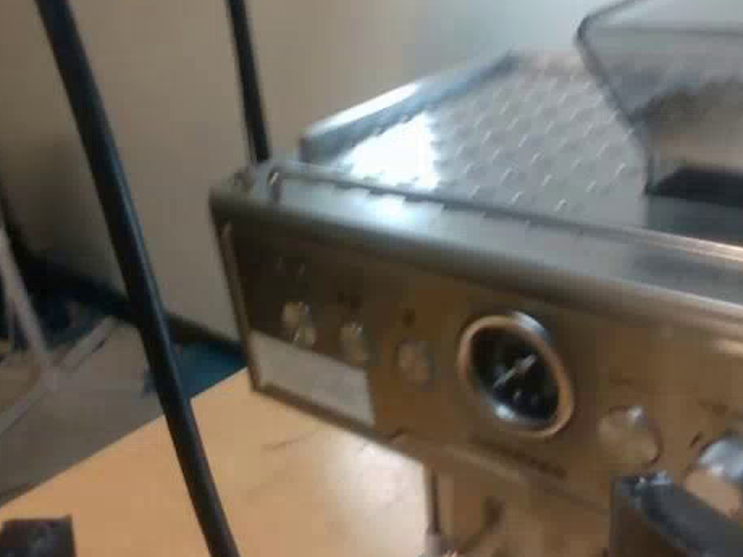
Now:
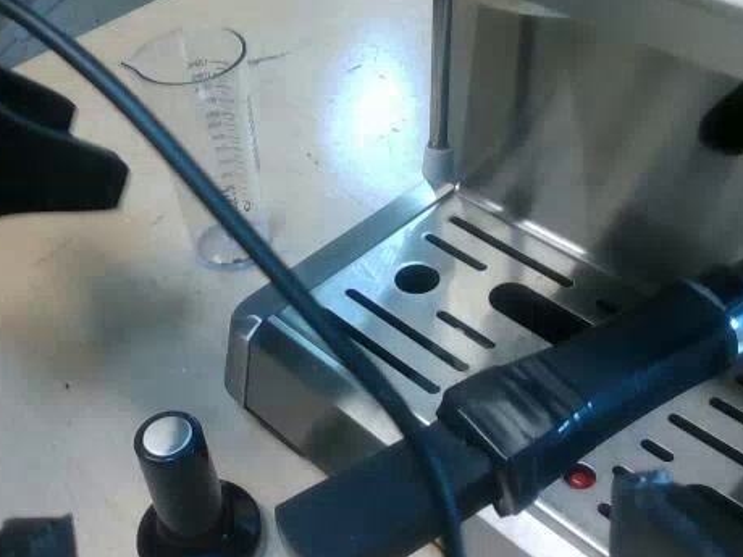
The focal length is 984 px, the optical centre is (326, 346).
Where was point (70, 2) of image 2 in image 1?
[96, 356]
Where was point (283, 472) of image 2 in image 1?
out of view
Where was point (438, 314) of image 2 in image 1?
out of view
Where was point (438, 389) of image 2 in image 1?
out of view
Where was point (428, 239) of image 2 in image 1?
out of view
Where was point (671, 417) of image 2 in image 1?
out of view
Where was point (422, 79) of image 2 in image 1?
hidden
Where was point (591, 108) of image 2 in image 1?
[543, 506]
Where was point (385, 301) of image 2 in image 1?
out of view
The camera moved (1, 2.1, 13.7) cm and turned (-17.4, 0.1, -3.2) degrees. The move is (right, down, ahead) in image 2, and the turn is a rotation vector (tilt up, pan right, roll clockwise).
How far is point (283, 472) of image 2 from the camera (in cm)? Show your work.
Same point in image 1: out of view, so can't triangulate
Depth by eye ~ 41.8 cm
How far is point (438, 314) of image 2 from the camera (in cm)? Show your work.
Same point in image 1: out of view, so can't triangulate
Depth by eye ~ 39.6 cm
